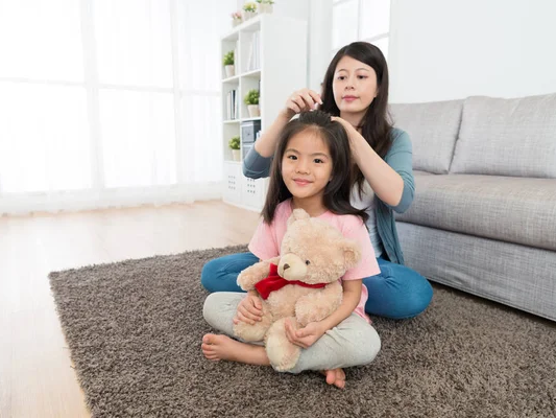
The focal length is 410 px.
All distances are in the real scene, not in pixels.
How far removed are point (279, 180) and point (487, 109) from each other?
140 cm

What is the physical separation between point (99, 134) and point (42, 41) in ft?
2.62

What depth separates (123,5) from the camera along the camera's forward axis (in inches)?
134

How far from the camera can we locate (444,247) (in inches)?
63.3

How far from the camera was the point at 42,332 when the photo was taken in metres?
1.22

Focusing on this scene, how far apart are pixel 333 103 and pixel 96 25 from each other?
9.40ft

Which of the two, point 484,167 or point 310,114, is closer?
point 310,114

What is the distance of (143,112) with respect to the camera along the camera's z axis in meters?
3.61

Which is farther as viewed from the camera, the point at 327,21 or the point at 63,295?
the point at 327,21

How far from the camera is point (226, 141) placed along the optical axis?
3.92 m

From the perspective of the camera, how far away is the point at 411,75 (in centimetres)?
302

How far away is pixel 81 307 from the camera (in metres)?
1.36

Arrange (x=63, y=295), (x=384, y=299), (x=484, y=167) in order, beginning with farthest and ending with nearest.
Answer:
1. (x=484, y=167)
2. (x=63, y=295)
3. (x=384, y=299)

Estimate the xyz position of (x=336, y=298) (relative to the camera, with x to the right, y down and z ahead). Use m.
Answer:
(0.13, 0.20, 0.93)

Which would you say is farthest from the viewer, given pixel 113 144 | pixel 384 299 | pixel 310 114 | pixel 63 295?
pixel 113 144

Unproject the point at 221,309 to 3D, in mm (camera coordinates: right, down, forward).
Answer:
(-146, 261, 1070)

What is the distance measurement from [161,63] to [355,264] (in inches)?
131

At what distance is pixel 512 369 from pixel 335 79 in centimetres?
90

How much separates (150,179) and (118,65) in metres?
1.00

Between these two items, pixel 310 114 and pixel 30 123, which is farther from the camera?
pixel 30 123

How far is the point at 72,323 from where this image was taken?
124 centimetres

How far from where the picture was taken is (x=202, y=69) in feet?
12.5

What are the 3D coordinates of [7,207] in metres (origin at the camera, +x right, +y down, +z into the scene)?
(-2.09, -0.01, 3.15)
